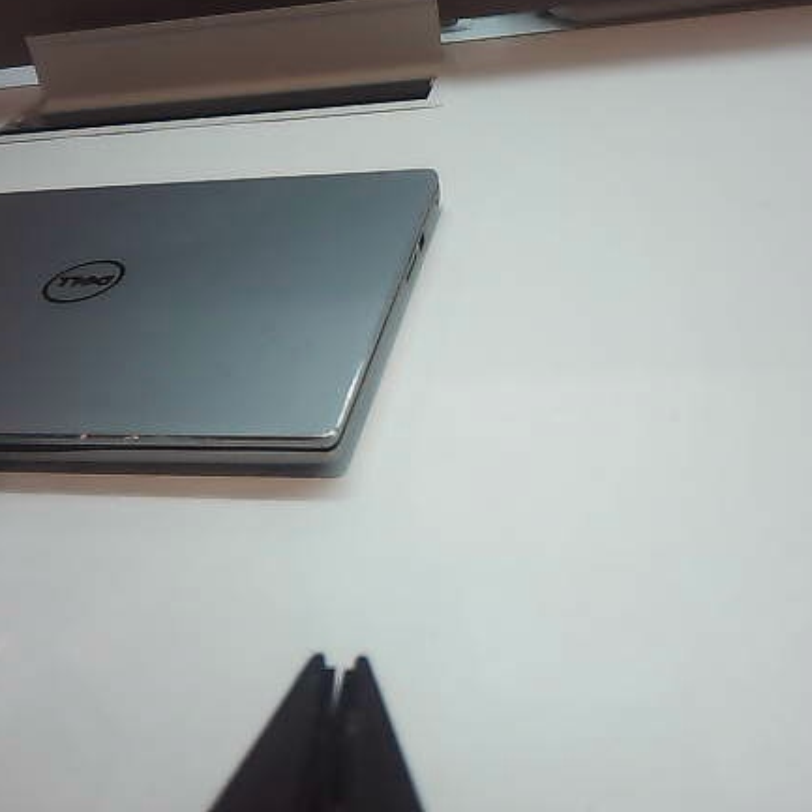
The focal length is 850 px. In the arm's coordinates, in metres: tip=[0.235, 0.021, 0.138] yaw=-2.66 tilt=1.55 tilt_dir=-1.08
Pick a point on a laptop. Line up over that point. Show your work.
Laptop: at (209, 323)
Spot straight below the gripper: below the picture
Offset right in the picture ~ -0.104 m
Offset up in the picture ~ 0.261 m
Picture right, in the arm's axes = (cos(yaw), sin(yaw)) = (cos(-2.66), sin(-2.66)) = (-0.886, -0.463)
Picture up, in the arm's axes = (-sin(yaw), cos(yaw)) = (0.463, -0.886)
Move = offset right * picture right + offset up * picture up = -0.104 * (-0.886, -0.463) + 0.261 * (0.463, -0.886) = (0.213, -0.183) m
Target = tip + move = (0.235, 0.021) + (0.213, -0.183) = (0.448, -0.162) m
Length of the move = sqrt(0.213**2 + (-0.183)**2) = 0.281 m
Lined up before moving (within 0.02 m)? 0.281 >= 0.02, so no
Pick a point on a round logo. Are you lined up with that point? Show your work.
Round logo: at (87, 278)
Spot straight below the gripper: below the picture
Offset right in the picture ~ -0.179 m
Offset up in the picture ~ 0.317 m
Picture right, in the arm's axes = (cos(yaw), sin(yaw)) = (cos(-2.66), sin(-2.66)) = (-0.886, -0.463)
Picture up, in the arm's axes = (-sin(yaw), cos(yaw)) = (0.463, -0.886)
Move = offset right * picture right + offset up * picture up = -0.179 * (-0.886, -0.463) + 0.317 * (0.463, -0.886) = (0.305, -0.198) m
Target = tip + move = (0.235, 0.021) + (0.305, -0.198) = (0.540, -0.177) m
Length of the move = sqrt(0.305**2 + (-0.198)**2) = 0.364 m
Lined up (within 0.02 m)? 0.364 >= 0.02, so no
